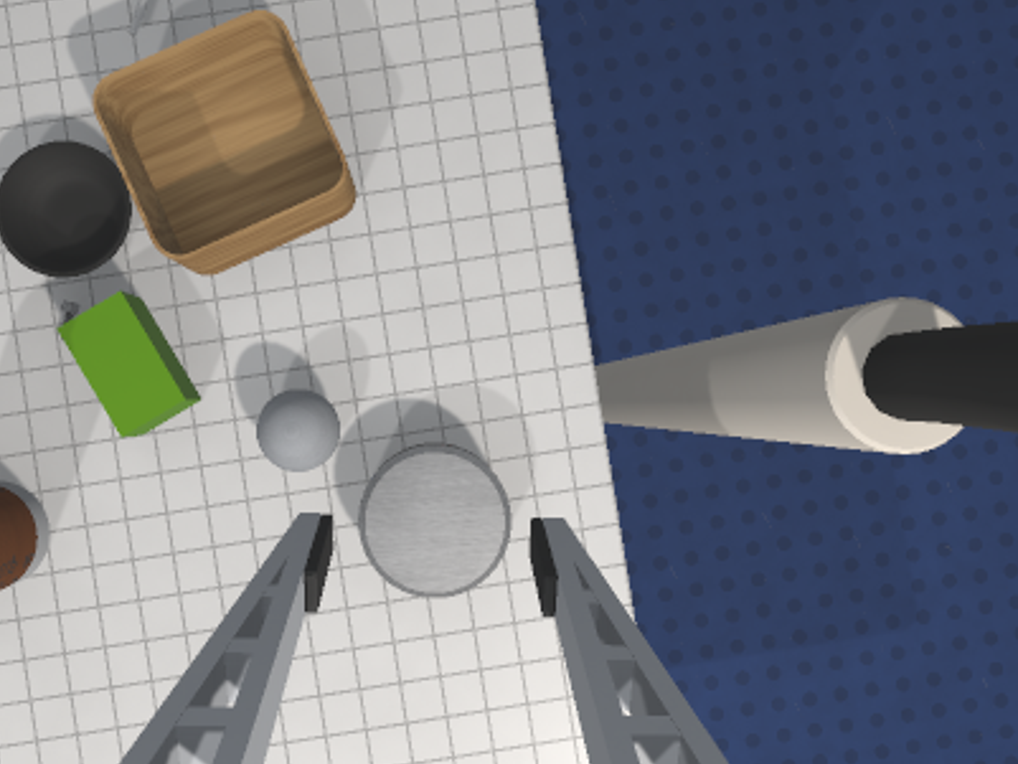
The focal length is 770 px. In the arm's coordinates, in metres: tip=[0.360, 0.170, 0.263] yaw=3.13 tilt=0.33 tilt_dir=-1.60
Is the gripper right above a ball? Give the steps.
Ball: at (298, 430)
Where the gripper would land: (429, 445)
Gap right in the image ≈ -0.070 m
Gap up in the image ≈ 0.007 m
Image right, in the arm's axes = (cos(yaw), sin(yaw)) = (cos(3.13), sin(3.13)) = (-1.000, 0.012)
Image up, in the arm's axes = (-sin(yaw), cos(yaw)) = (-0.012, -1.000)
Move = gap right × image right + gap up × image up = -0.070 × (-1.000, 0.012) + 0.007 × (-0.012, -1.000) = (0.070, -0.008) m
New position = tip + move = (0.360, 0.170) + (0.070, -0.008) = (0.430, 0.162) m
Length of the move = √(0.070² + (-0.008)²) = 0.070 m
Lined up (within 0.02 m)? 0.070 ≥ 0.02, so no
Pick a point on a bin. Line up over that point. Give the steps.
Bin: at (224, 145)
Where the gripper would land: (429, 445)
Gap right in the image ≈ -0.124 m
Gap up in the image ≈ 0.174 m
Image right, in the arm's axes = (cos(yaw), sin(yaw)) = (cos(3.13), sin(3.13)) = (-1.000, 0.012)
Image up, in the arm's axes = (-sin(yaw), cos(yaw)) = (-0.012, -1.000)
Move = gap right × image right + gap up × image up = -0.124 × (-1.000, 0.012) + 0.174 × (-0.012, -1.000) = (0.122, -0.175) m
New position = tip + move = (0.360, 0.170) + (0.122, -0.175) = (0.482, -0.005) m
Length of the move = √(0.122² + (-0.175)²) = 0.213 m
Already lined up (within 0.02 m)? 0.213 ≥ 0.02, so no
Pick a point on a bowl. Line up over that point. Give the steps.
Bowl: at (62, 209)
Where the gripper would land: (429, 445)
Gap right in the image ≈ -0.220 m
Gap up in the image ≈ 0.134 m
Image right, in the arm's axes = (cos(yaw), sin(yaw)) = (cos(3.13), sin(3.13)) = (-1.000, 0.012)
Image up, in the arm's axes = (-sin(yaw), cos(yaw)) = (-0.012, -1.000)
Move = gap right × image right + gap up × image up = -0.220 × (-1.000, 0.012) + 0.134 × (-0.012, -1.000) = (0.218, -0.137) m
New position = tip + move = (0.360, 0.170) + (0.218, -0.137) = (0.578, 0.033) m
Length of the move = √(0.218² + (-0.137)²) = 0.257 m
Already lined up (within 0.02 m)? 0.257 ≥ 0.02, so no
